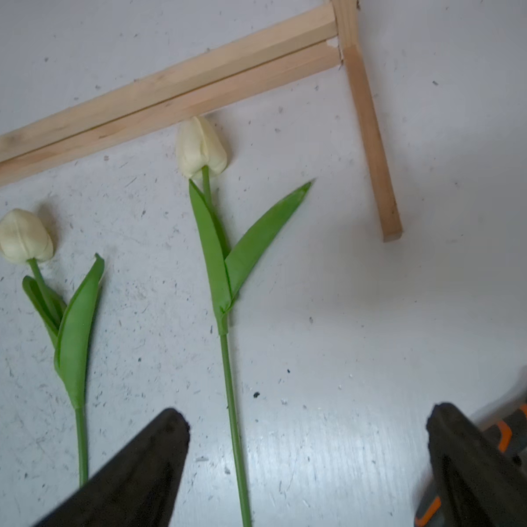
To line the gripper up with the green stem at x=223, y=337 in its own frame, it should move 5.9 cm to the left and 5.7 cm down.
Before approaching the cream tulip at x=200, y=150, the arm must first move 7.8 cm to the left and 5.6 cm up.
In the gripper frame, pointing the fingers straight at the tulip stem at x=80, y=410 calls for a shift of 18.4 cm to the left and 12.5 cm down.
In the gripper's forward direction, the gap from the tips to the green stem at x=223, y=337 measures 10.6 cm.
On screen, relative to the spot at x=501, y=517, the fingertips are higher.
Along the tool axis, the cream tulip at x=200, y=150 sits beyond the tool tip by 16.8 cm.
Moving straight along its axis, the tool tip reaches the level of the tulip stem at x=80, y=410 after 10.0 cm.
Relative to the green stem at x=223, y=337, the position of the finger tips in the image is lower.
